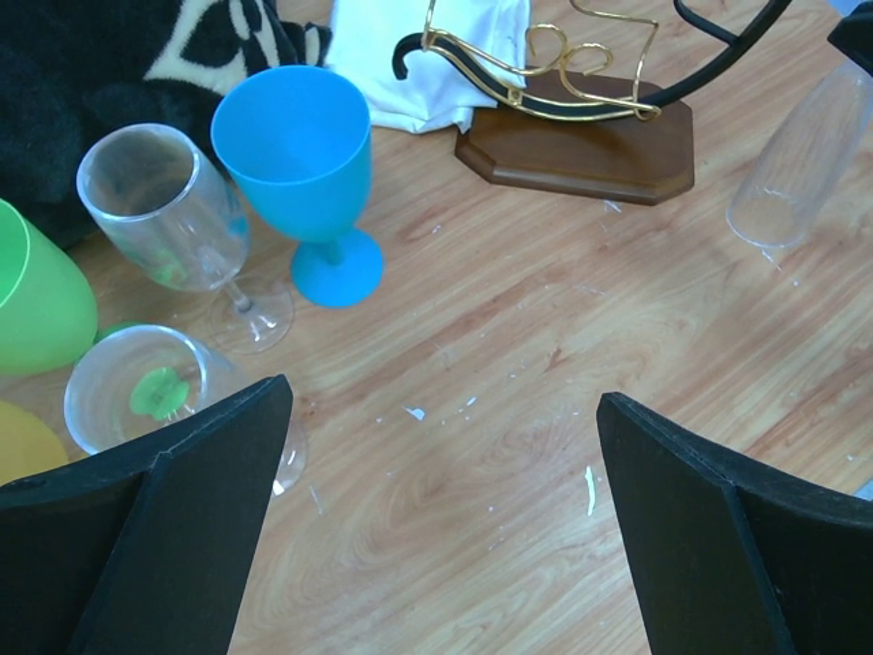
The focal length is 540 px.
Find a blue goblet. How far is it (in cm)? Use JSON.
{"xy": [292, 128], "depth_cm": 33.0}
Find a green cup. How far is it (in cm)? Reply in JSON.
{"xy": [47, 296], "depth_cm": 26.5}
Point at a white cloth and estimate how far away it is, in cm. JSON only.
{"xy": [434, 98], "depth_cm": 48.1}
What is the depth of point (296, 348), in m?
0.413
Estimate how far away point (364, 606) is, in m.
0.351
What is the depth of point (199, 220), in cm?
26.8
